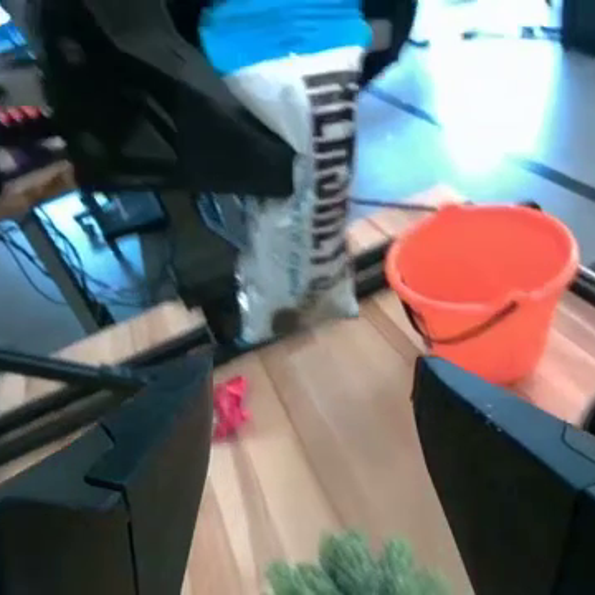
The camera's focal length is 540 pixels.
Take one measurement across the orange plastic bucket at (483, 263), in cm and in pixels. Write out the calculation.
Physical span ~ 16.1 cm
Edges: (391, 244), (555, 312)
Apparent span = sqrt((555 - 391)**2 + (312 - 244)**2) = 178 px
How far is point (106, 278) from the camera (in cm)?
221.5
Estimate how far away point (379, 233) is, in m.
0.812
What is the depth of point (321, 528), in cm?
47.3
